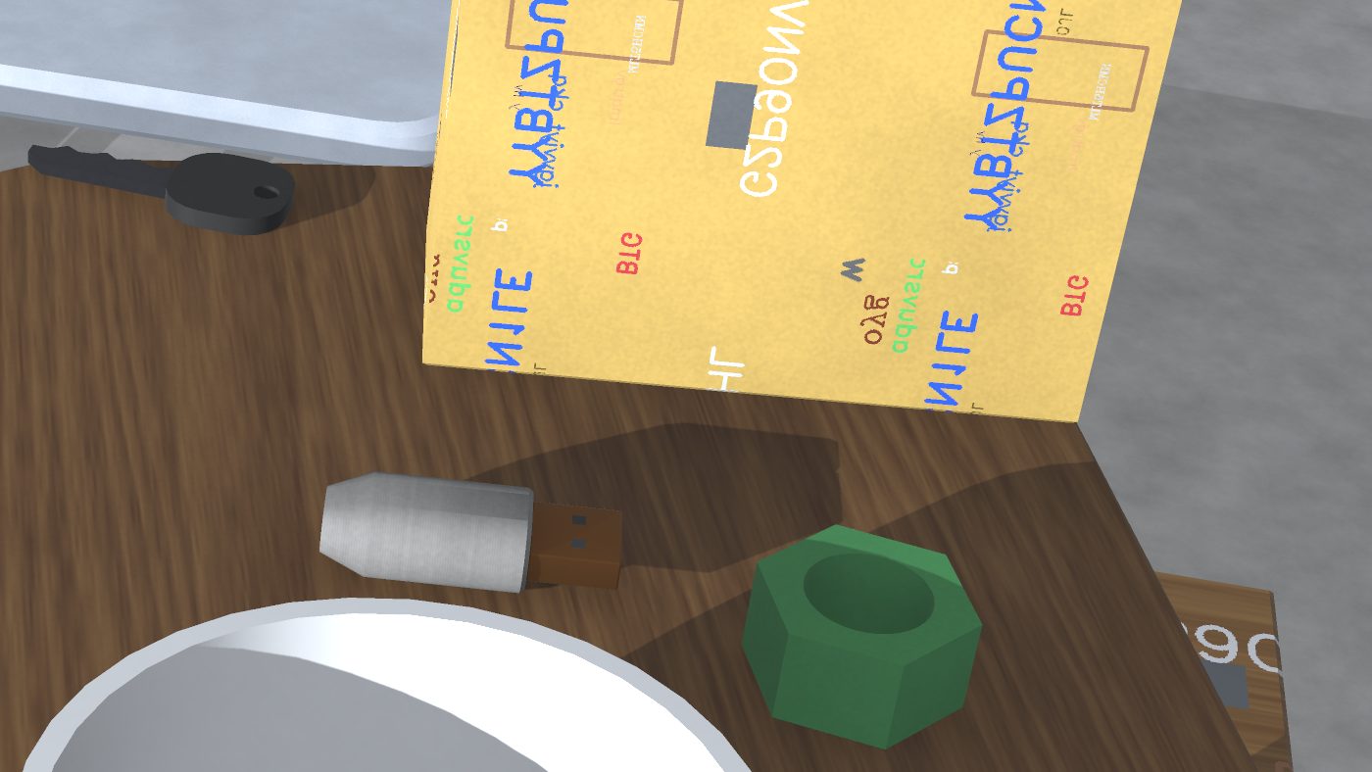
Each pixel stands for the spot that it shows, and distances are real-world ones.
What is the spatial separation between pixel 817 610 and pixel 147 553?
0.087 m

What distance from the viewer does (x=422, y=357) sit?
1.515 ft

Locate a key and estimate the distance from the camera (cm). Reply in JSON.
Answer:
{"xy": [187, 186], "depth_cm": 49.0}

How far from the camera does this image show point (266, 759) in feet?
1.215

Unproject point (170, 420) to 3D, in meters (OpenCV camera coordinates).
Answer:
(-0.071, 0.005, 0.443)

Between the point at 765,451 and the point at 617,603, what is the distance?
1.76 inches

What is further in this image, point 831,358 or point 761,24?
point 831,358

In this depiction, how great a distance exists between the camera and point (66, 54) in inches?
66.08

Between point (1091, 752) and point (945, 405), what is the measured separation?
0.251 ft

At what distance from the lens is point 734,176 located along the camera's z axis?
17.64 inches

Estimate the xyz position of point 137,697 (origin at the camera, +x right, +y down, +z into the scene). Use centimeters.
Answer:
(-6.1, 3.5, 35.9)

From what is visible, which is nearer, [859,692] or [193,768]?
[193,768]

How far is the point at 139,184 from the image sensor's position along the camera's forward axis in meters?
0.490

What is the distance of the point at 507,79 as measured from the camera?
1.437 ft

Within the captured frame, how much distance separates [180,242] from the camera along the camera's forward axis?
482 mm

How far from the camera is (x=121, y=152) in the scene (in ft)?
8.273
